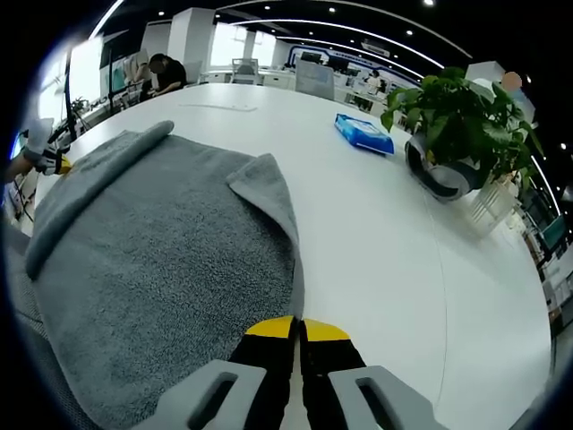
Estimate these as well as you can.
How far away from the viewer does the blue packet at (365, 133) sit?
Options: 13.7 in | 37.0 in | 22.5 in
13.7 in

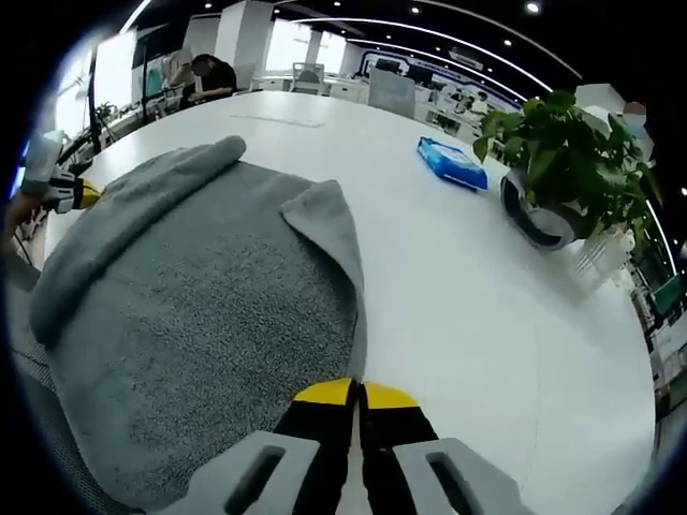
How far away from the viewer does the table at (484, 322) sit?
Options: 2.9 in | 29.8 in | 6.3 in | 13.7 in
6.3 in

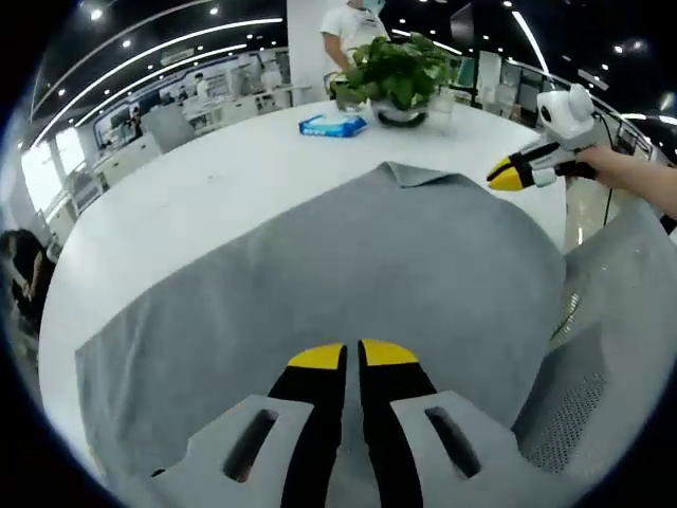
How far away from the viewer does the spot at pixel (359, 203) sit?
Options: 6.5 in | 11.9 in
11.9 in

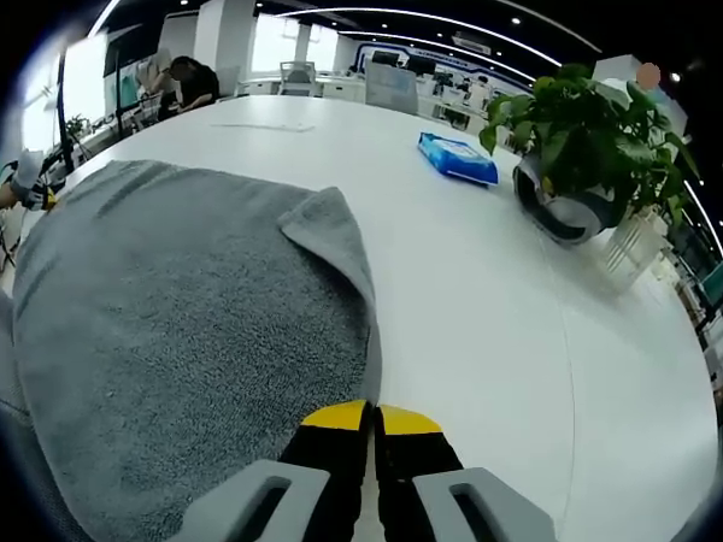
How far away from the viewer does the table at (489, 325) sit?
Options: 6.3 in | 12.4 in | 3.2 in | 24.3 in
6.3 in

